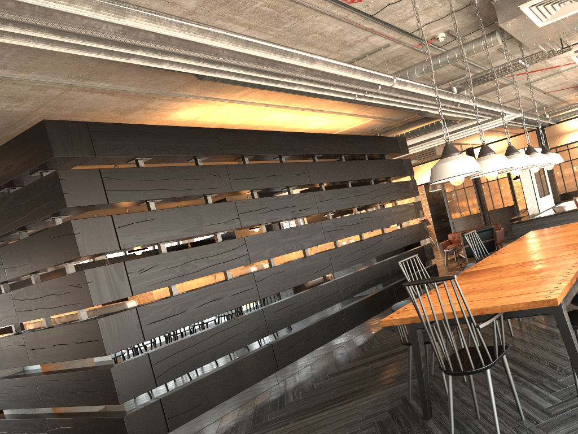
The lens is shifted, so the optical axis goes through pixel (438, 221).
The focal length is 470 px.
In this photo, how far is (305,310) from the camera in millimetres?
5431

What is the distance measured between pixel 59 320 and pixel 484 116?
6301 mm

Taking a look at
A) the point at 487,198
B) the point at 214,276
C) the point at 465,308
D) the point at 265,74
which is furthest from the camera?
the point at 487,198

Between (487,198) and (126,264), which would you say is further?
(487,198)

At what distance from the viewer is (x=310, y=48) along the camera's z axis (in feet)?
14.2

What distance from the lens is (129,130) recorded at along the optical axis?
13.3 ft

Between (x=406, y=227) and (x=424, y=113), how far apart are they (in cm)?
194

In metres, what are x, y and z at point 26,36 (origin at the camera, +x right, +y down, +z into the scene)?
(-2.10, -0.94, 2.39)

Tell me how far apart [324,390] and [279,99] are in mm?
3360

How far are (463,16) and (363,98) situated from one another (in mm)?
1353

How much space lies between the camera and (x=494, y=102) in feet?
29.6

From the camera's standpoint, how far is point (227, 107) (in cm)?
540

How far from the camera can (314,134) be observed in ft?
20.3

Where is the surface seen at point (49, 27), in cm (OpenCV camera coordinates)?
(-189, -94, 228)

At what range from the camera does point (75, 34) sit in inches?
97.8

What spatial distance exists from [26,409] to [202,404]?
177 cm

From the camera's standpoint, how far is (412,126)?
8441 mm

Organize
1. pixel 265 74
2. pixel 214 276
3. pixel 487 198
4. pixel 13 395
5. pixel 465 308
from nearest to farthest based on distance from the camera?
pixel 465 308 < pixel 265 74 < pixel 13 395 < pixel 214 276 < pixel 487 198

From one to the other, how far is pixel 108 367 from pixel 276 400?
1409 millimetres

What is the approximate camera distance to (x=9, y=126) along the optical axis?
4.41 metres

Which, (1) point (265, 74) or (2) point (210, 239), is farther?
(2) point (210, 239)

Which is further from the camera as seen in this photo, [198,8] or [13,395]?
[13,395]

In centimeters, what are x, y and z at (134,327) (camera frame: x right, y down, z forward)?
(-244, 85, 377)
